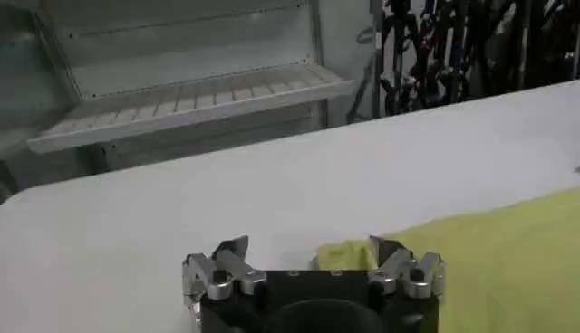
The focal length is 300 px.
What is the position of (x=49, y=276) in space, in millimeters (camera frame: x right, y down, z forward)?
(-203, 89, 250)

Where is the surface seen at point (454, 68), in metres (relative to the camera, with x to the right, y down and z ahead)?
(0.617, -0.385, 1.120)

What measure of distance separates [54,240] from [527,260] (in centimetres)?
40.8

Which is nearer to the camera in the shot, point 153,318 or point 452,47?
point 153,318

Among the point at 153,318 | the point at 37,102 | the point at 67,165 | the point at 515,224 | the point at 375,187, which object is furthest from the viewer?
the point at 67,165

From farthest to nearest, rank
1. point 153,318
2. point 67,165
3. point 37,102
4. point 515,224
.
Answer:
point 67,165 > point 37,102 > point 515,224 > point 153,318

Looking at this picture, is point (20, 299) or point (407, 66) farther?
point (407, 66)

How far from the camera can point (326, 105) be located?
1.244 m

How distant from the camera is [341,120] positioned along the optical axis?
1.375 meters

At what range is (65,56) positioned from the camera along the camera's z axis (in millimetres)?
994

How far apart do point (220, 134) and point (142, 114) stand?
0.389 m

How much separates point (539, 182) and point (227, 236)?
303 millimetres

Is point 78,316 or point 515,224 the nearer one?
point 78,316

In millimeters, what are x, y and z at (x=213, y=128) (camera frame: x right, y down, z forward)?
(-309, -169, 1195)

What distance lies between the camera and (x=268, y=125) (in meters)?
1.246

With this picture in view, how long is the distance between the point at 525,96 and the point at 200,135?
1.028 meters

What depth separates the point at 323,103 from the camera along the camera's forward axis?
1.243 metres

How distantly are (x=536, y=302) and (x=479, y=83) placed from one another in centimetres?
137.7

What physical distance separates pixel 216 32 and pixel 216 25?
0.82 inches

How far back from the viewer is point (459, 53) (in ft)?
3.642

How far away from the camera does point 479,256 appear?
0.218 metres

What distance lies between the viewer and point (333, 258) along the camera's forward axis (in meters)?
0.232

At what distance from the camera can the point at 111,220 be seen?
310mm
